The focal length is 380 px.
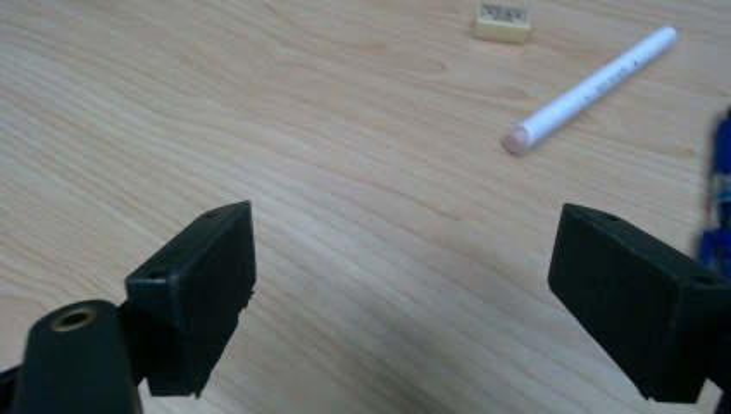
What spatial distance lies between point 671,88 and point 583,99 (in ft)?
0.218

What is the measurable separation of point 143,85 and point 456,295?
0.207 metres

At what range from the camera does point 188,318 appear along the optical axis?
0.065 metres

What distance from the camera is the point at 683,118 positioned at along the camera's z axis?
200 millimetres

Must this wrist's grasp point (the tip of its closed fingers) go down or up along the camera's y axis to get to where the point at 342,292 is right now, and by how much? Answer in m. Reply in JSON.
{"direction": "down", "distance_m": 0.027}

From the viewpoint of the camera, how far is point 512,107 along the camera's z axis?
20.4cm

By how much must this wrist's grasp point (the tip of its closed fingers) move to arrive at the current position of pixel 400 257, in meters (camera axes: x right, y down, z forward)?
(0.006, 0.015, 0.042)

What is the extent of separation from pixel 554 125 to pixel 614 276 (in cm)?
13.1

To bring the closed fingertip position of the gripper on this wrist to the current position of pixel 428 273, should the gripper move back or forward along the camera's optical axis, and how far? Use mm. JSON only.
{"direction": "forward", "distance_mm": 39}

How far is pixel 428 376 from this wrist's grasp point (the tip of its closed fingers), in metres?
0.057

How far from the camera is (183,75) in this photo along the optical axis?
8.68 inches

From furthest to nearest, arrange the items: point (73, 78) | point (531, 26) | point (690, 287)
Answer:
point (531, 26), point (73, 78), point (690, 287)

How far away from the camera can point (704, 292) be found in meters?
0.060

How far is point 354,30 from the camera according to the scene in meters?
0.246

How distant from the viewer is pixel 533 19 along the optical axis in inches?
9.96

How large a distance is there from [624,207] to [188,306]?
0.593 feet

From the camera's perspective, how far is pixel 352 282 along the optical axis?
14.9 centimetres

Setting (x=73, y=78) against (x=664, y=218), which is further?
(x=73, y=78)

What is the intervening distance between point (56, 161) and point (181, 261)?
0.172m

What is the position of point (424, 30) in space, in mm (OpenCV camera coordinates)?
(39, -116, 246)

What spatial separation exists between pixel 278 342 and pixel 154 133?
131 mm

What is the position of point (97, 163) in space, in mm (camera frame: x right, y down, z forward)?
(-132, -21, 184)

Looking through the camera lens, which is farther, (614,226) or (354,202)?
(354,202)

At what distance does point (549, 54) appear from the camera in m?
0.231

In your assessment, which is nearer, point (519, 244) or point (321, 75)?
point (519, 244)

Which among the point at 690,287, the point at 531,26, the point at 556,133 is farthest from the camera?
the point at 531,26

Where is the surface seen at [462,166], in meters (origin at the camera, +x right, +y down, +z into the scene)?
(0.047, -0.019, 0.181)
